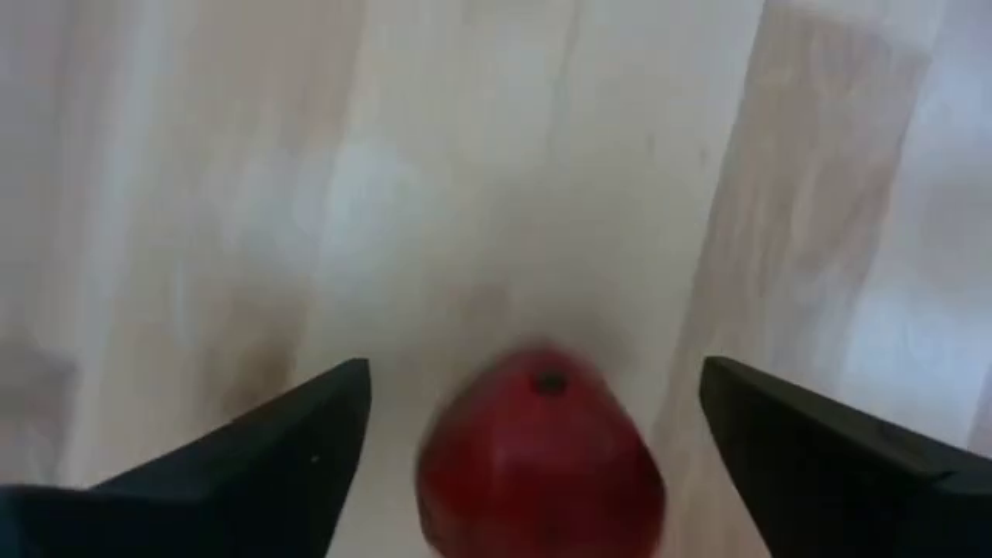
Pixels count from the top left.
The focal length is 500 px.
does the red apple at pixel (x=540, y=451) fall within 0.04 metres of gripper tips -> Yes.
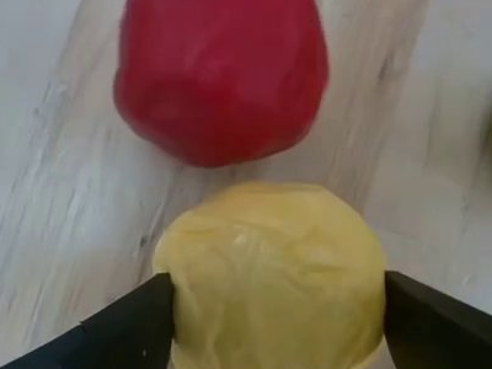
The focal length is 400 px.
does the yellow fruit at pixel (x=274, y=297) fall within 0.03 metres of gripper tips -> Yes.
